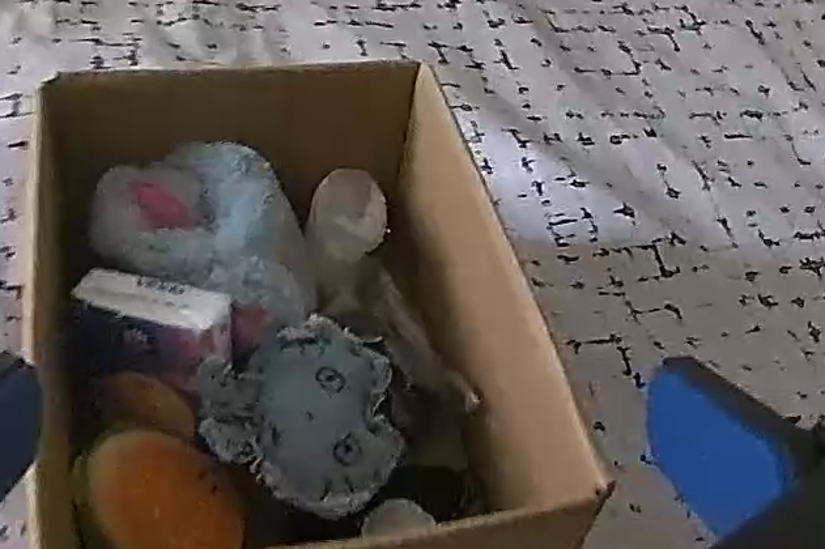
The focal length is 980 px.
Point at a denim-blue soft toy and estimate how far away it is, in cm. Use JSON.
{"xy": [317, 415], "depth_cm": 31.0}
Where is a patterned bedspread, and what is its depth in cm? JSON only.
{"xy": [689, 72], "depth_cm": 59.5}
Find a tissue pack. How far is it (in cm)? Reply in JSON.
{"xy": [153, 323], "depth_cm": 30.6}
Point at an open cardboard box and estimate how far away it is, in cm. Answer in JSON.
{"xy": [480, 271], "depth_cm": 34.5}
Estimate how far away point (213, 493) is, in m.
0.30
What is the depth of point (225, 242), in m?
0.34
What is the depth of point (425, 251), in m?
0.40
